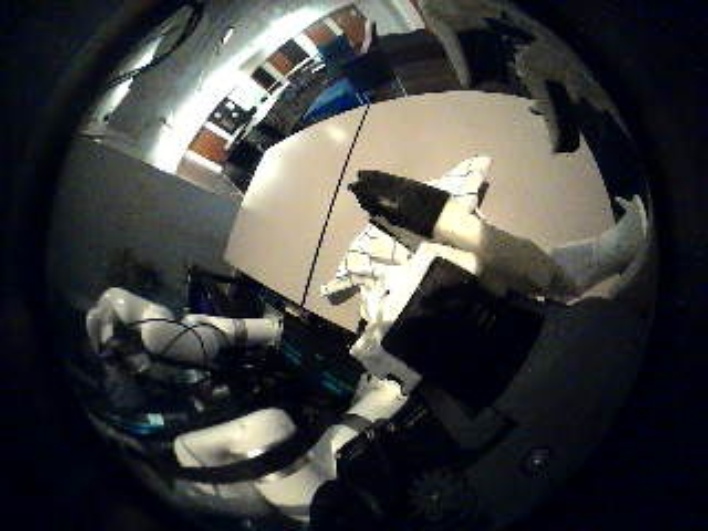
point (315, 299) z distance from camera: 44.8 centimetres
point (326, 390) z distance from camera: 41.7 centimetres
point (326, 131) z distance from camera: 65.3 centimetres
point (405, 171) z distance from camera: 39.6 centimetres
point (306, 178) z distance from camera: 61.8 centimetres
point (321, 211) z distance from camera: 51.3 centimetres
